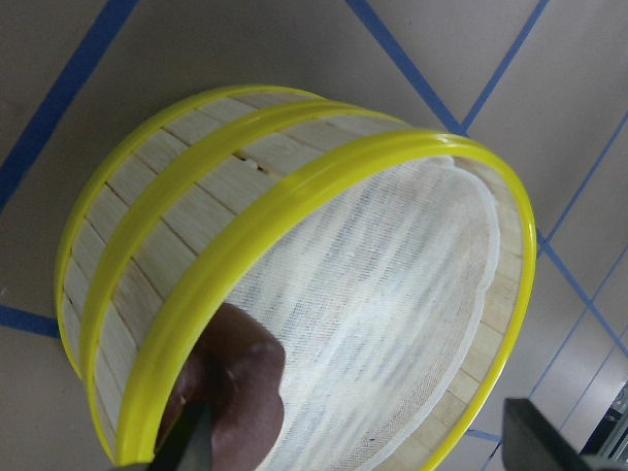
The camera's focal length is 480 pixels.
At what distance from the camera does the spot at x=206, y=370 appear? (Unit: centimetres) 15.6
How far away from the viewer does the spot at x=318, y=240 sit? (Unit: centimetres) 20.8
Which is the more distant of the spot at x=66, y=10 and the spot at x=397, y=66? spot at x=397, y=66
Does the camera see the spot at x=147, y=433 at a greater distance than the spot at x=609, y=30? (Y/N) N
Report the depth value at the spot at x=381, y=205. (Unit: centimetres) 22.1
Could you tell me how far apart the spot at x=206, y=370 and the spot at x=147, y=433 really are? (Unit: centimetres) 2.6
